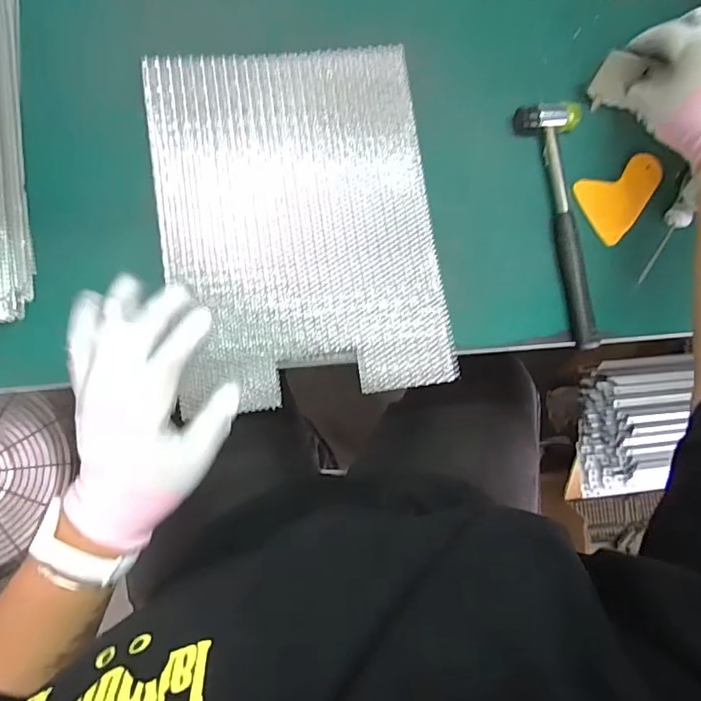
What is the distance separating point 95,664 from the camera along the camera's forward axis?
0.785ft

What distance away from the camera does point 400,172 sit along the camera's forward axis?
1.574 feet

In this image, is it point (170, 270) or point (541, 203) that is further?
point (541, 203)

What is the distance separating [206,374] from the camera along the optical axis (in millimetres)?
433

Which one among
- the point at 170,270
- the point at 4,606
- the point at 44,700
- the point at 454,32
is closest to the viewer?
the point at 44,700

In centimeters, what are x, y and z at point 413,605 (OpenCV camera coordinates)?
(3.4, 13.6, 26.2)

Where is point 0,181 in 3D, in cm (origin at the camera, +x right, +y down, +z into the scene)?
(-29.5, -14.2, 41.6)

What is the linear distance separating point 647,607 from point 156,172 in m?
0.477

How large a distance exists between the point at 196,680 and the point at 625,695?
0.607ft

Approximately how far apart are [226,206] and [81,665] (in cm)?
36.1

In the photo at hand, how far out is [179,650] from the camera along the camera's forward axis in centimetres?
23.7

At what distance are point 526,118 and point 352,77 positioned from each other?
0.173m

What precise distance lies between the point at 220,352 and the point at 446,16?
0.444 meters

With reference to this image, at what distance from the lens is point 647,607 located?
9.47 inches

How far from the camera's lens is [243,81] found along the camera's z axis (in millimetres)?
474

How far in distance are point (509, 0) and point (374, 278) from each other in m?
0.350

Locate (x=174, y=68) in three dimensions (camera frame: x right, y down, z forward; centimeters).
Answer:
(-16.4, -26.1, 46.3)

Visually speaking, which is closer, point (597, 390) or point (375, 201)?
point (375, 201)

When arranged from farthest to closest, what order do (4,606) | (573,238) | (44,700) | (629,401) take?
(629,401) > (573,238) > (4,606) > (44,700)

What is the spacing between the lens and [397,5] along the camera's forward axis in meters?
0.552

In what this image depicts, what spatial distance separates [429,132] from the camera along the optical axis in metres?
0.564

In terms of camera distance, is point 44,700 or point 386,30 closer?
point 44,700

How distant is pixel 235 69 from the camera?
47.4cm
